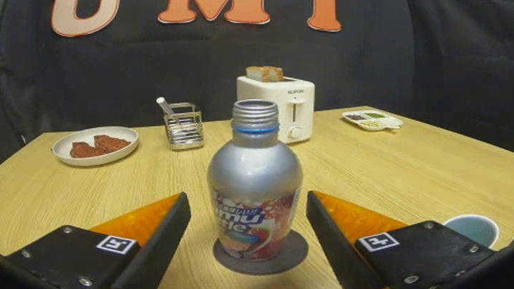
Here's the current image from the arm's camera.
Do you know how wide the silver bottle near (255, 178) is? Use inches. 2.5 inches
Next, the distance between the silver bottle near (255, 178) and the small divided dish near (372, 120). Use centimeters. 55.6 centimeters
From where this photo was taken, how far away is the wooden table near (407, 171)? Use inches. 12.3 inches
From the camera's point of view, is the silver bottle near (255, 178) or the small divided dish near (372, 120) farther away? The small divided dish
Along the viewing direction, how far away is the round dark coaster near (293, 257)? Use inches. 6.9 inches
